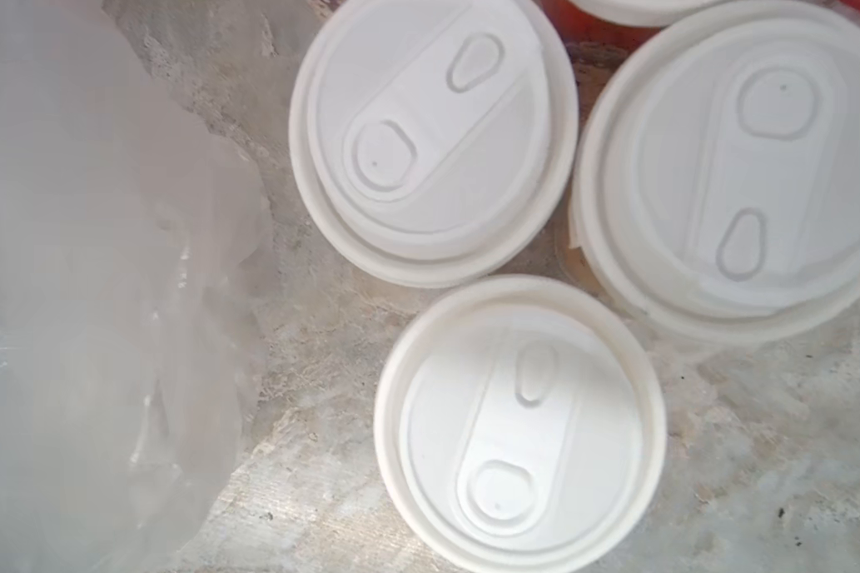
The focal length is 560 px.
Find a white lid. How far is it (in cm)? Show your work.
Location: (519, 421)
Opposite edges: (429, 309), (610, 548)
Apparent size = √((610 - 429)² + (548 - 309)²) = 300 px
Physical size ≈ 8.6 cm
Depth = focal length · physical size / apparent size = 560 · 8.6 / 300 = 16.1 cm
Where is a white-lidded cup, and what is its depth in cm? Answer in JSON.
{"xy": [752, 161], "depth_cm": 14.9}
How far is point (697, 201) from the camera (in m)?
0.152
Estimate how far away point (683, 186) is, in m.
0.153
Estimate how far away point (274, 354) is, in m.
0.367
